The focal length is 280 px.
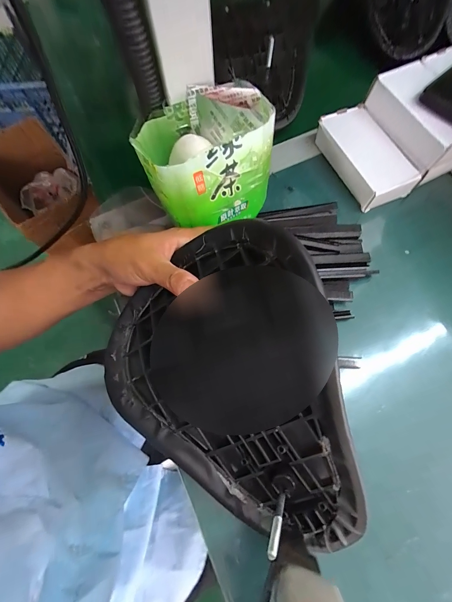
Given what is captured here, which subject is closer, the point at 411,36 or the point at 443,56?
the point at 443,56

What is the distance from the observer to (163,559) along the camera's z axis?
34.9 cm

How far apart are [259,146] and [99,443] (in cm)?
38.4

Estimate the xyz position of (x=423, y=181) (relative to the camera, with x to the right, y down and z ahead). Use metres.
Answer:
(0.244, -0.147, 0.341)

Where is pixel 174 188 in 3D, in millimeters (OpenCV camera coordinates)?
(-40, -87, 214)

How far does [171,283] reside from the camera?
210 mm

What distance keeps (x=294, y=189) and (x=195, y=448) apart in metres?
0.31

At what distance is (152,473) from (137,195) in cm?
36.9

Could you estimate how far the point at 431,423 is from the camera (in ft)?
1.57

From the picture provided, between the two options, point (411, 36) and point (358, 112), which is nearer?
point (358, 112)

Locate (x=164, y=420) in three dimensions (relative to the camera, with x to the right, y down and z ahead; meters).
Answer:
(-0.050, 0.096, 0.222)

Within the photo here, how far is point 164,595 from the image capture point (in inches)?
13.32

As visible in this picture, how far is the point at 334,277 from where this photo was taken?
0.29m

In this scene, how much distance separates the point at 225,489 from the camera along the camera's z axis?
0.700 ft

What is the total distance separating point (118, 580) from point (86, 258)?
34.4 cm

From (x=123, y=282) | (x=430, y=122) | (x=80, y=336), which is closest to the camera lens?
(x=123, y=282)

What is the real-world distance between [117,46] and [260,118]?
1.901ft

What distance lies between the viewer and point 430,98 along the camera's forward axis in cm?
30.1

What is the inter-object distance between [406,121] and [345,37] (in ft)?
1.26

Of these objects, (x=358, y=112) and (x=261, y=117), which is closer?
(x=261, y=117)

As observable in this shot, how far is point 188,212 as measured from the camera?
0.781 ft

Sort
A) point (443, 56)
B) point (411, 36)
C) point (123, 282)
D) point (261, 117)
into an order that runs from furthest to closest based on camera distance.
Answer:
point (411, 36) > point (443, 56) > point (123, 282) > point (261, 117)

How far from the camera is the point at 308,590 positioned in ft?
0.48
